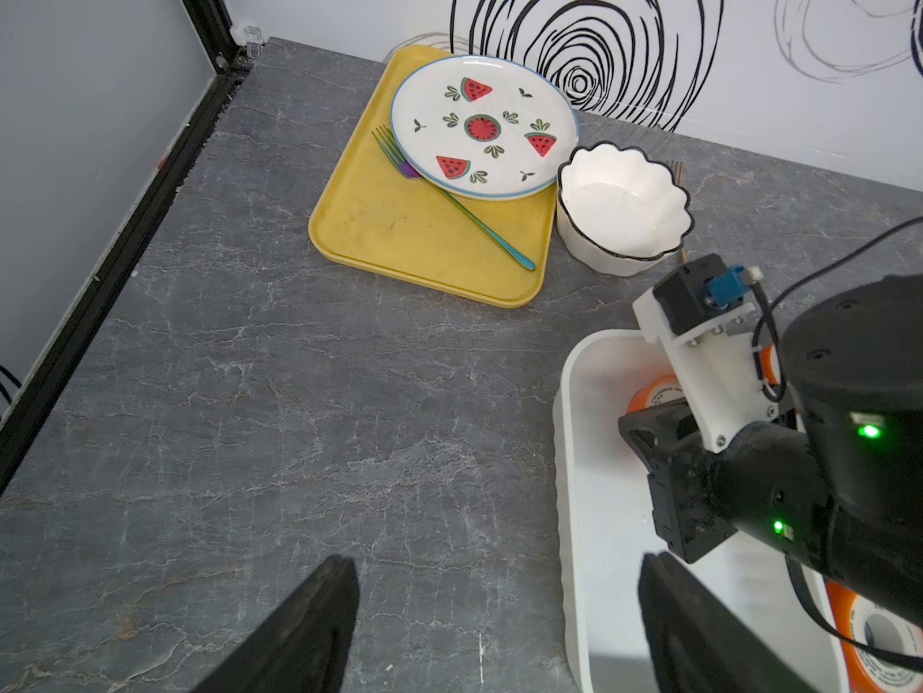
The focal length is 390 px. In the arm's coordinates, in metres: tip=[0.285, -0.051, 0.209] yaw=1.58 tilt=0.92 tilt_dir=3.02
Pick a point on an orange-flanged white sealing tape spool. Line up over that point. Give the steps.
Orange-flanged white sealing tape spool: pixel (864, 622)
Going straight down, the gripper lands at: (450, 554)
Gap right in the image ≈ 0.299 m
Gap up in the image ≈ -0.043 m
Image right, in the arm's axes = (cos(yaw), sin(yaw)) = (cos(1.58), sin(1.58)) = (-0.009, 1.000)
Image up, in the arm's axes = (-sin(yaw), cos(yaw)) = (-1.000, -0.009)
Move = gap right × image right + gap up × image up = 0.299 × (-0.009, 1.000) + (-0.043) × (-1.000, -0.009) = (0.040, 0.299) m
Target = tip + move = (0.285, -0.051) + (0.040, 0.299) = (0.325, 0.248) m
Distance to move = √(0.040² + 0.299²) = 0.302 m
Lined up already (within 0.02 m)? 0.302 ≥ 0.02, so no
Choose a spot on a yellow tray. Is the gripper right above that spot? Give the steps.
Yellow tray: pixel (387, 224)
Going straight down, the gripper lands at: (450, 554)
Gap right in the image ≈ -0.075 m
Gap up in the image ≈ 0.271 m
Image right, in the arm's axes = (cos(yaw), sin(yaw)) = (cos(1.58), sin(1.58)) = (-0.009, 1.000)
Image up, in the arm's axes = (-sin(yaw), cos(yaw)) = (-1.000, -0.009)
Move = gap right × image right + gap up × image up = -0.075 × (-0.009, 1.000) + 0.271 × (-1.000, -0.009) = (-0.270, -0.077) m
Target = tip + move = (0.285, -0.051) + (-0.270, -0.077) = (0.015, -0.128) m
Distance to move = √((-0.270)² + (-0.077)²) = 0.281 m
Lined up (within 0.02 m)? 0.281 ≥ 0.02, so no
